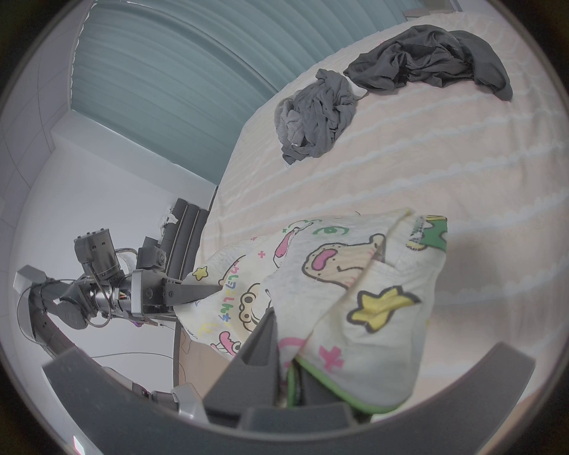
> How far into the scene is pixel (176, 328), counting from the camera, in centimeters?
Around 161.9 cm
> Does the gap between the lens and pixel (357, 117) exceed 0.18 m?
Yep
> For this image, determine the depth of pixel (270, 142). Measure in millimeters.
Around 562 mm
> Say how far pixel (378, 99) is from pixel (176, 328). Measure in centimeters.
Around 277.7 cm
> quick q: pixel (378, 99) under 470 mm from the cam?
Yep
